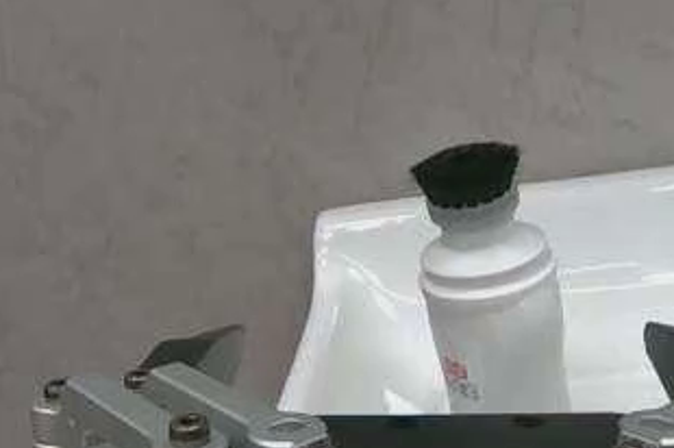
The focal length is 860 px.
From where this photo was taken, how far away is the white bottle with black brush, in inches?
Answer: I'd estimate 9.2 inches.
